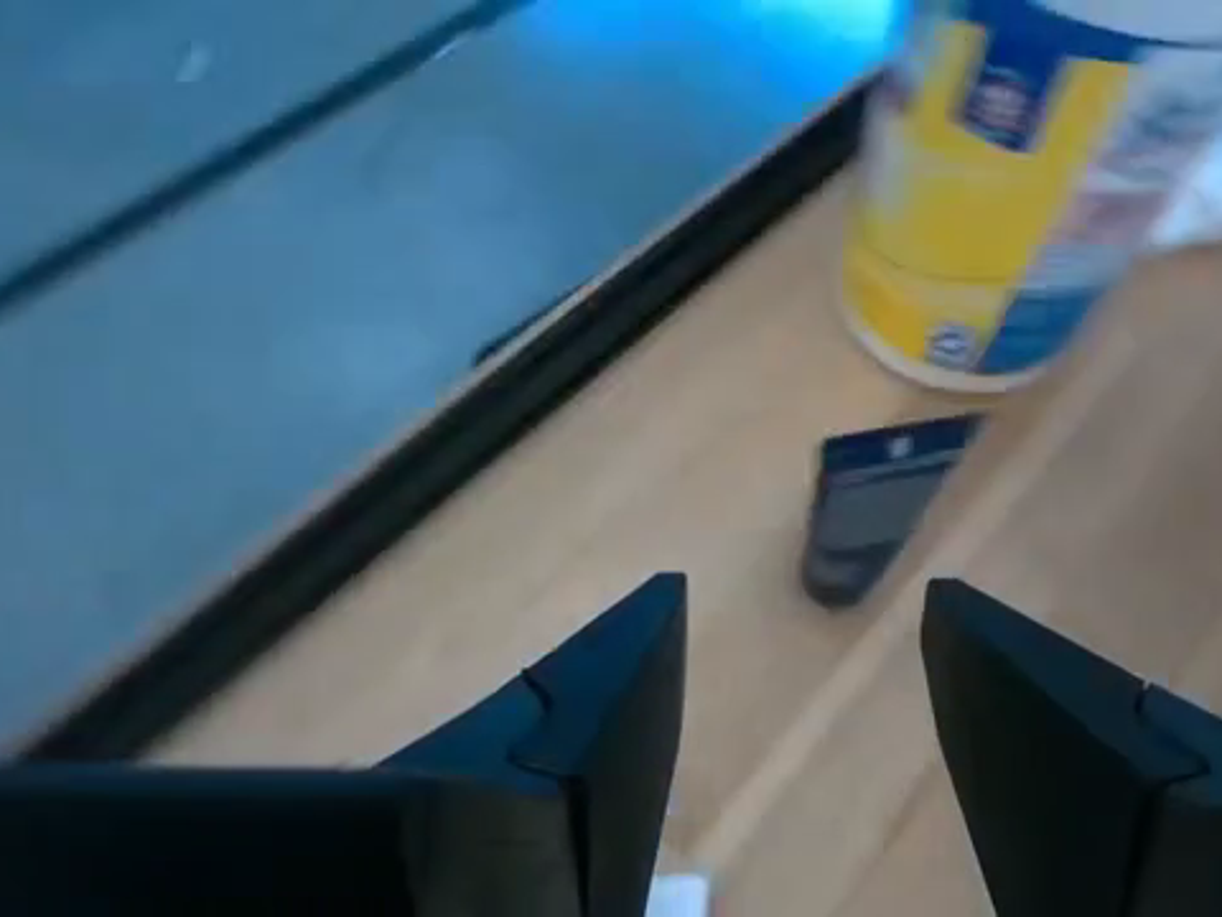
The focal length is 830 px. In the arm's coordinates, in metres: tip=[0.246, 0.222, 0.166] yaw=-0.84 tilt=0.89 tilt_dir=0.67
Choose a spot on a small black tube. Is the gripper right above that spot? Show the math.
Small black tube: at (877, 500)
Where the gripper would land: (721, 811)
Offset right in the image ~ 0.039 m
Offset up in the image ~ 0.072 m
Image right, in the arm's axes = (cos(yaw), sin(yaw)) = (cos(-0.84), sin(-0.84)) = (0.667, -0.745)
Image up, in the arm's axes = (-sin(yaw), cos(yaw)) = (0.745, 0.667)
Move = offset right * image right + offset up * image up = 0.039 * (0.667, -0.745) + 0.072 * (0.745, 0.667) = (0.080, 0.019) m
New position = tip + move = (0.246, 0.222) + (0.080, 0.019) = (0.326, 0.241) m
Distance to move = sqrt(0.080**2 + 0.019**2) = 0.082 m
Lined up (within 0.02 m)? 0.082 >= 0.02, so no
